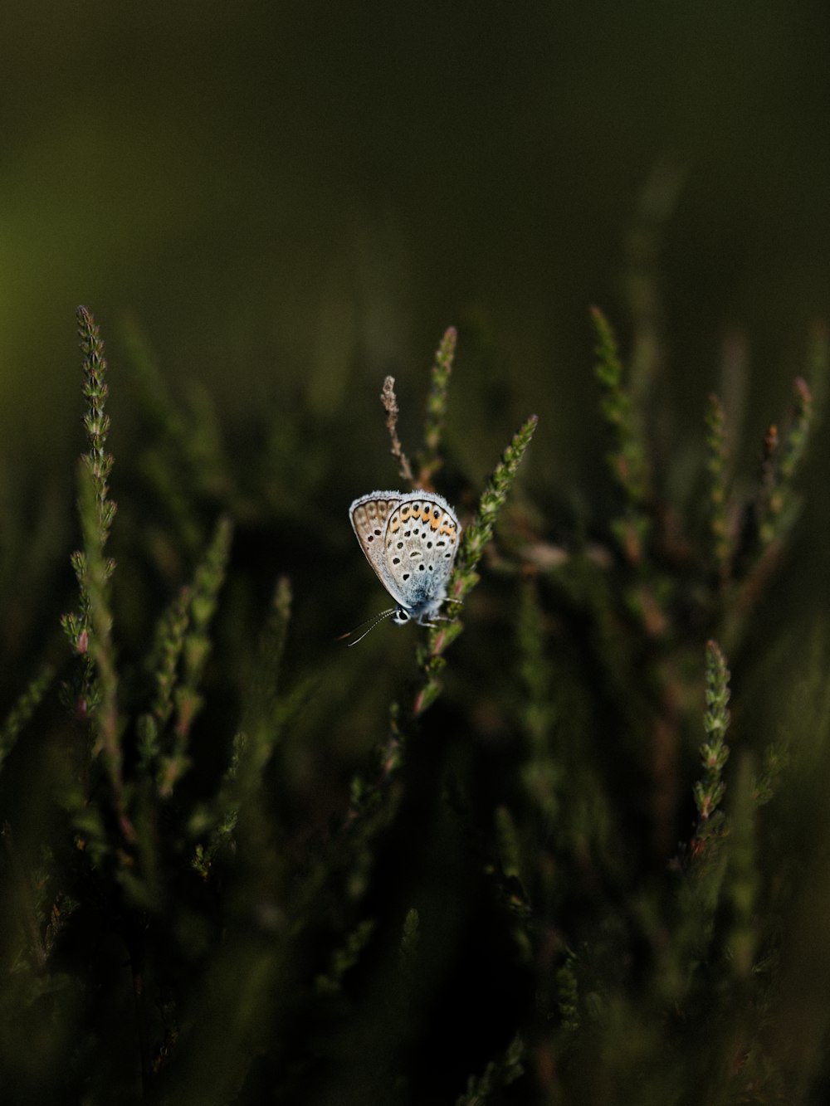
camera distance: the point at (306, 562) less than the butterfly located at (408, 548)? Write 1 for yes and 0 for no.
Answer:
0
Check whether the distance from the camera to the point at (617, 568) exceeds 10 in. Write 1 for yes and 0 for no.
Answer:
0
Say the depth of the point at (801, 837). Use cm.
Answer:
Approximately 12.3 cm.
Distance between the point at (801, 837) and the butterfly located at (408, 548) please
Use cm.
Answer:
Roughly 6.0 cm.
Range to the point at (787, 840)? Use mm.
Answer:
124 mm or so.
